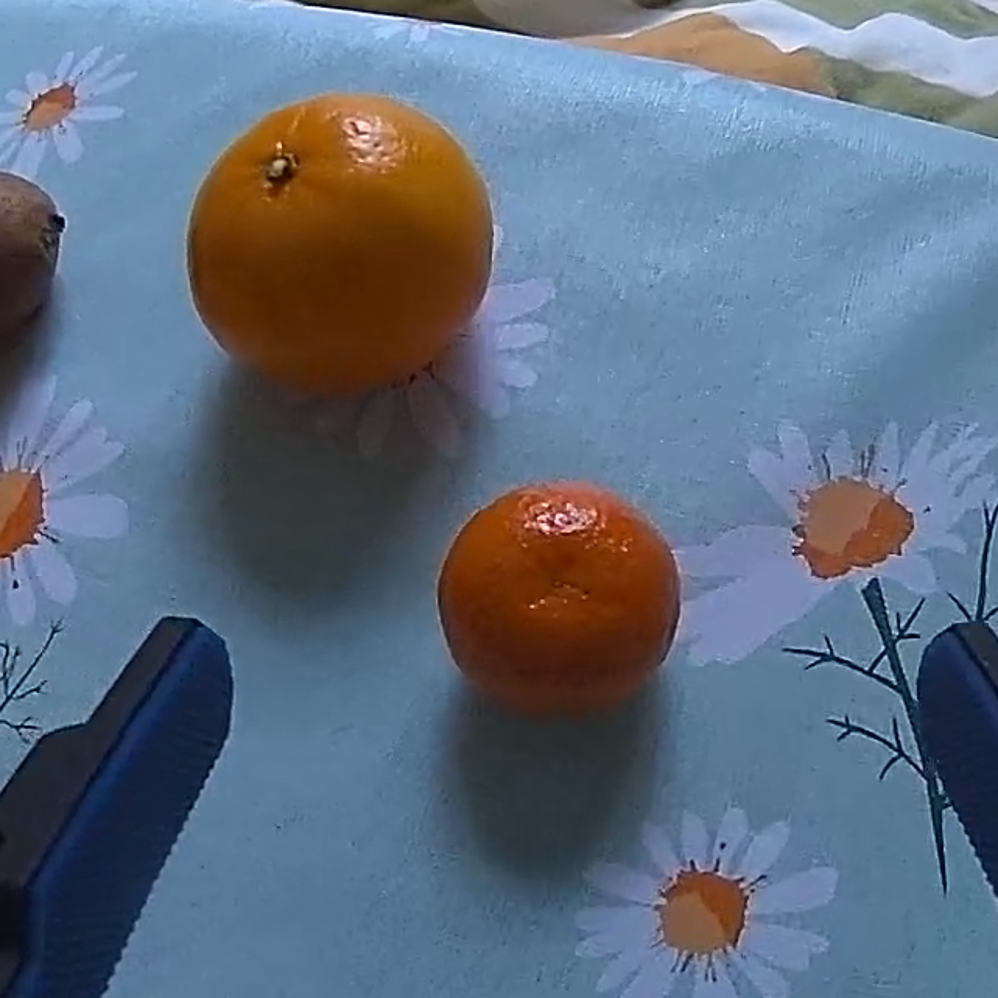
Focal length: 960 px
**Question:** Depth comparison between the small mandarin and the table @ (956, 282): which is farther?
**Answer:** The table

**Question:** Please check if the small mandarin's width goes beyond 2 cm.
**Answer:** Yes

